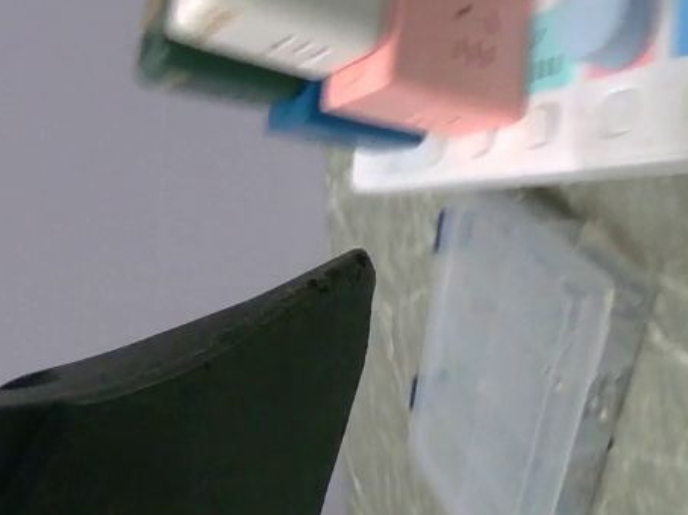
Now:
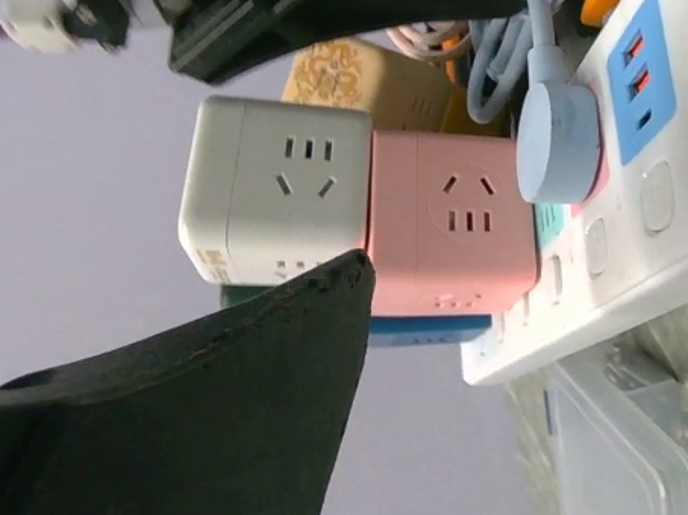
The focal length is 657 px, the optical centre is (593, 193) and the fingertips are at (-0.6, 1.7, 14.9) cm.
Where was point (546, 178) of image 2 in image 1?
[604, 46]
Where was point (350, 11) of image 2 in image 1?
out of view
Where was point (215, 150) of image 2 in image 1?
out of view
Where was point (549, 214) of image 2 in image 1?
[555, 66]
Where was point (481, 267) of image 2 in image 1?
[475, 95]
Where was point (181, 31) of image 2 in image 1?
out of view
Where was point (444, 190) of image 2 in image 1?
[458, 15]
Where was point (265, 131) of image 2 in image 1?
out of view
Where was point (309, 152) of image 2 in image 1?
out of view
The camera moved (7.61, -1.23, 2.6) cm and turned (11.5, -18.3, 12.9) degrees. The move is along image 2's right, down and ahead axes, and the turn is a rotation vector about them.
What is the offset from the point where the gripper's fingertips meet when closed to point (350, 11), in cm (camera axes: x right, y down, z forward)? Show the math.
Match in image 1: out of view, so can't triangulate
Depth by eye ≈ 23.1 cm
Right of the camera = (x - centre x) · depth / focal length = (350 - 593) · 23.1 / 657 = -8.5 cm
Down from the camera = (y - centre y) · depth / focal length = (11 - 193) · 23.1 / 657 = -6.4 cm
Offset = (right, down, depth) - fingertips = (-8.5, -6.4, 23.1) - (-0.6, 1.7, 14.9) = (-7.9, -8.1, 8.2) cm
Between the fingers? no
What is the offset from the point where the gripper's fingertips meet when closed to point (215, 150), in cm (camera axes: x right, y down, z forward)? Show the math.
Match in image 1: out of view, so can't triangulate
Depth by eye ≈ 21.9 cm
Right of the camera = (x - centre x) · depth / focal length = (215 - 593) · 21.9 / 657 = -12.6 cm
Down from the camera = (y - centre y) · depth / focal length = (150 - 193) · 21.9 / 657 = -1.4 cm
Offset = (right, down, depth) - fingertips = (-12.6, -1.4, 21.9) - (-0.6, 1.7, 14.9) = (-12.0, -3.1, 7.0) cm
Between the fingers? no
